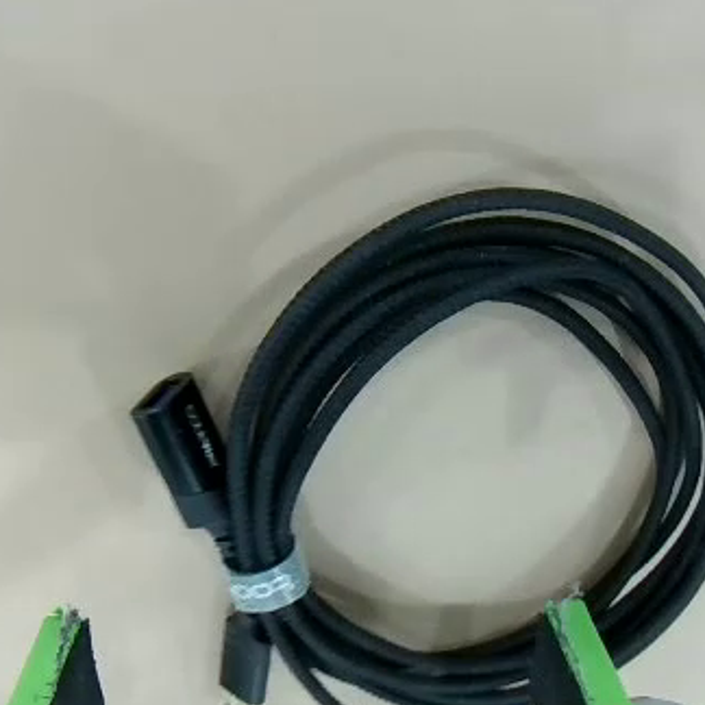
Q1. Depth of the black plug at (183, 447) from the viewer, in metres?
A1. Around 0.160 metres

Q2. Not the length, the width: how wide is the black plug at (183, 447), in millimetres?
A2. Around 14 millimetres

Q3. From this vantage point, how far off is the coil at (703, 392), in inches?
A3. Around 6.9 inches

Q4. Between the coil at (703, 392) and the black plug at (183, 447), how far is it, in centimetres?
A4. Around 12.2 centimetres

